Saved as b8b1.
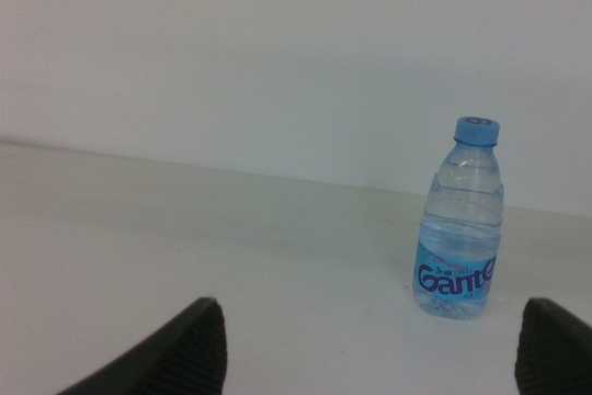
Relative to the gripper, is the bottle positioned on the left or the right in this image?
right
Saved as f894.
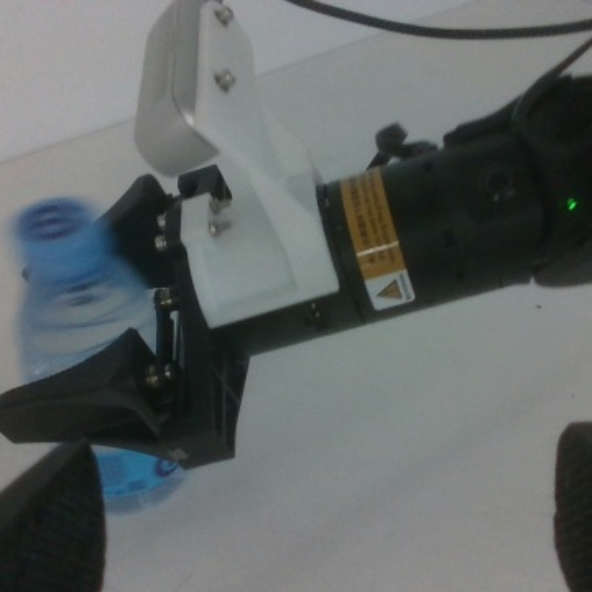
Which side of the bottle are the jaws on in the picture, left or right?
right
